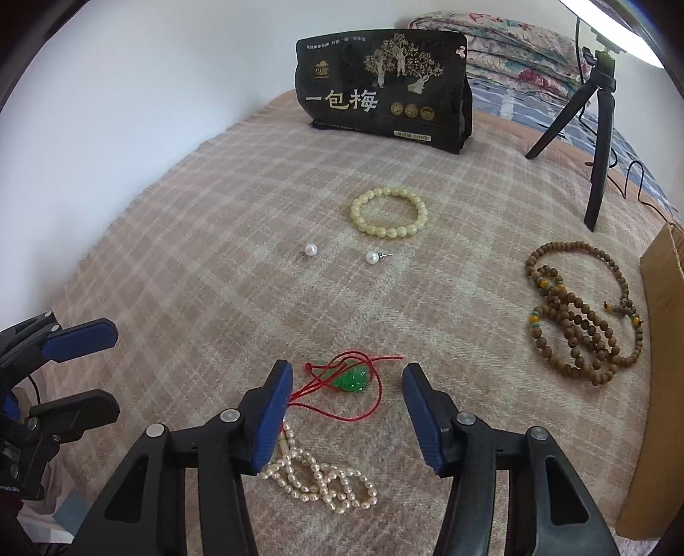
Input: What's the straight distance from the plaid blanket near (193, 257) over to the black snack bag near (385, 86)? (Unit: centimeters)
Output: 28.0 cm.
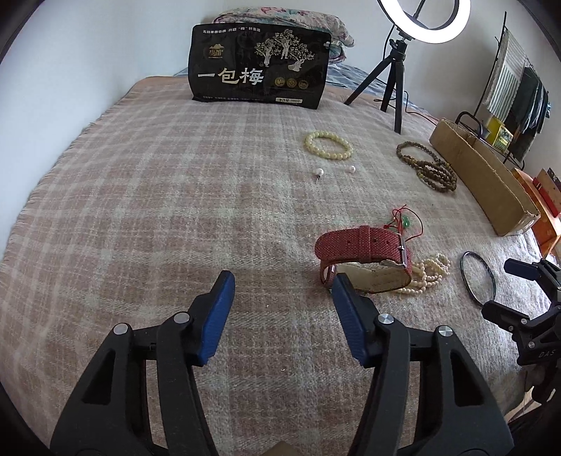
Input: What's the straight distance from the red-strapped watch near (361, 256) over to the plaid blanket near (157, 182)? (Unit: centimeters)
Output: 17.8 cm.
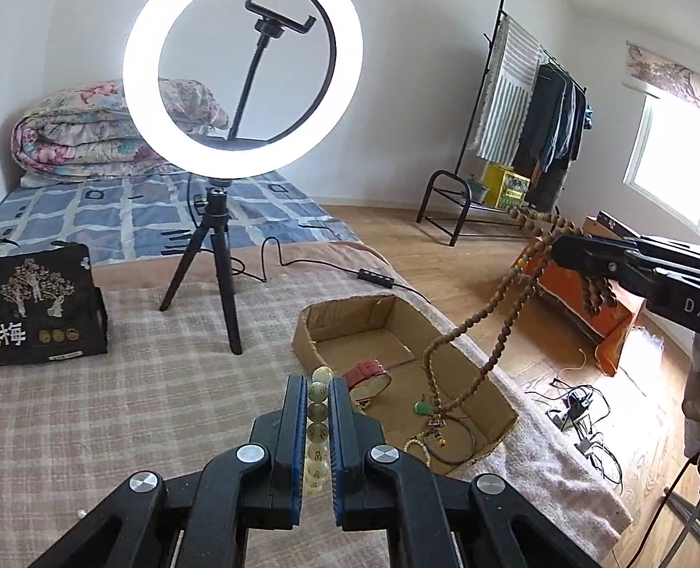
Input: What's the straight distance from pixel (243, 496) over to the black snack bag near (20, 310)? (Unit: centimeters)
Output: 39.5 cm.
